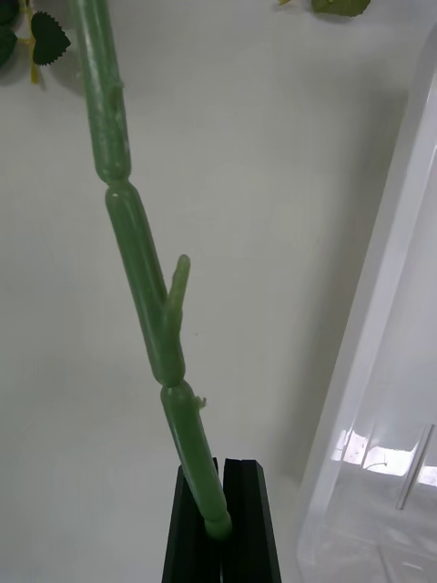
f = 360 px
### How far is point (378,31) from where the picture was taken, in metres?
Approximately 0.207 metres.

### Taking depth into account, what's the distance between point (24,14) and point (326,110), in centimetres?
Approximately 21.3 centimetres.

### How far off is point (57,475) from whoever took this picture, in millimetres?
Approximately 329 millimetres.

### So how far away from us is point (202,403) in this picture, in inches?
Approximately 10.9 inches.

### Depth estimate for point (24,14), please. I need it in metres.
Approximately 0.239 metres.

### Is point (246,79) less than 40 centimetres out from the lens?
Yes.

